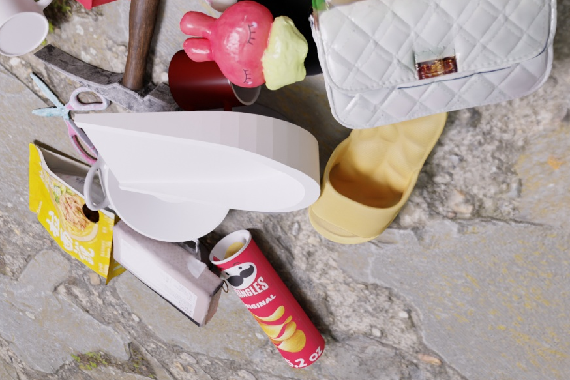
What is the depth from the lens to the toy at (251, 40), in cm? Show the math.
Opposite edges: (183, 46), (308, 46)
Actual span across the view: about 12.5 cm
Span in pixels = 308 - 183 = 125 px
Focal length: about 600 px
Depth = focal length * actual span / span in pixels = 600 * 12.5 / 125 = 60.0 cm
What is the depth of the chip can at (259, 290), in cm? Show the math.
Opposite edges: (223, 238), (315, 361)
Actual span across the view: about 22.9 cm
Span in pixels = sqrt((315 - 223)^2 + (361 - 238)^2) = 154 px
Depth = focal length * actual span / span in pixels = 600 * 22.9 / 154 = 89.2 cm
